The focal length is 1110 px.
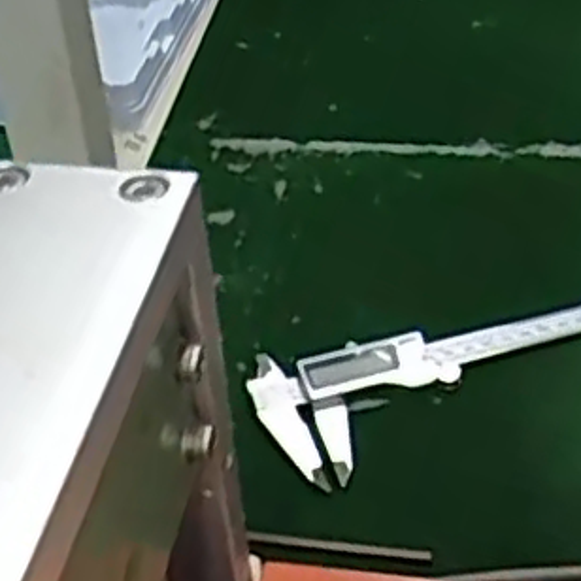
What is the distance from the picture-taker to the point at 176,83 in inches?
28.30

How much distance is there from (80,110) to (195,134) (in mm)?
145

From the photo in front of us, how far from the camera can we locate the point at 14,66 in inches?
20.95

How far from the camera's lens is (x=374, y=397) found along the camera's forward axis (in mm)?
504

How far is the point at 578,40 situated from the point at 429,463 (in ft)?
1.44

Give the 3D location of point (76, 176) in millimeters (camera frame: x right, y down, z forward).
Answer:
(-44, -24, 233)

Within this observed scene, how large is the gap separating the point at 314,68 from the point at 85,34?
0.824 feet

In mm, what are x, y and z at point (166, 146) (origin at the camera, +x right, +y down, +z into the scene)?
(-75, -89, 682)

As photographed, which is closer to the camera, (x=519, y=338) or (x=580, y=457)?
(x=580, y=457)

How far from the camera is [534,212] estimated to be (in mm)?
629

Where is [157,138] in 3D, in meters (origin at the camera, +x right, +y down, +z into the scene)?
(-0.081, -0.093, 0.684)

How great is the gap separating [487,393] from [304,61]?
341 mm

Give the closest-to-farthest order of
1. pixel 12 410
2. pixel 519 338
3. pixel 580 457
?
1. pixel 12 410
2. pixel 580 457
3. pixel 519 338

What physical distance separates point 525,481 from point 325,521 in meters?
0.08

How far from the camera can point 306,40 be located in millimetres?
772

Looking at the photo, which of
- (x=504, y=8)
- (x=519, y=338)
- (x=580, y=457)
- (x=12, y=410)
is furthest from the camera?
(x=504, y=8)

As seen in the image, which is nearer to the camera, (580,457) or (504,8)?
(580,457)

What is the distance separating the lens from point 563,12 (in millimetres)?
818

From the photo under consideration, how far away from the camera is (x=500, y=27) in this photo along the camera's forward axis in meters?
0.77

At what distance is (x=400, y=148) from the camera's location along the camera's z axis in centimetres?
65.8

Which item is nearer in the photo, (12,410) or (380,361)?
(12,410)

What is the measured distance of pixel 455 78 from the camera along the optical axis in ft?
2.48

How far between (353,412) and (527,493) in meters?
0.09
